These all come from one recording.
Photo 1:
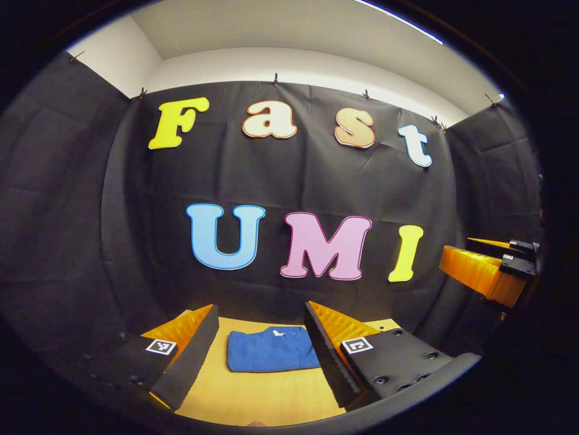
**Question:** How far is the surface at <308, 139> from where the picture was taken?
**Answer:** 73.2cm

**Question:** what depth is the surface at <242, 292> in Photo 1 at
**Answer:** 76.9cm

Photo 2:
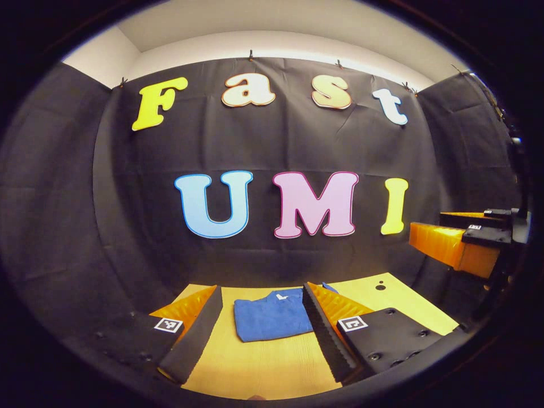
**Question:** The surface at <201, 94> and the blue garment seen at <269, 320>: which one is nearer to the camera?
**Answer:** the blue garment seen at <269, 320>

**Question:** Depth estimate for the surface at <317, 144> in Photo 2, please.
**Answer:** 67.9cm

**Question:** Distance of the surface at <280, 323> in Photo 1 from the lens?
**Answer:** 79.2cm

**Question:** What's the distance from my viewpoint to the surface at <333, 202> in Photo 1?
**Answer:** 75.7cm

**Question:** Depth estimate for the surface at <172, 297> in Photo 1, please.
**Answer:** 73.8cm

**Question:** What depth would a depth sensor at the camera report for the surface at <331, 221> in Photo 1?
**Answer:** 76.3cm

